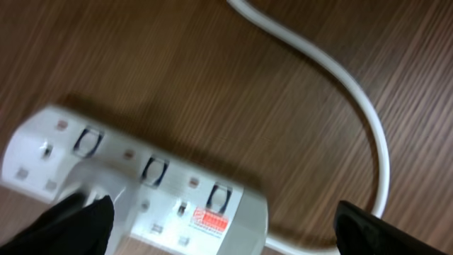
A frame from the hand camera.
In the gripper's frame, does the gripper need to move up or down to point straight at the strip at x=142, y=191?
Shift down.
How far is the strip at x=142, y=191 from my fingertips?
The gap is 4.0 in.
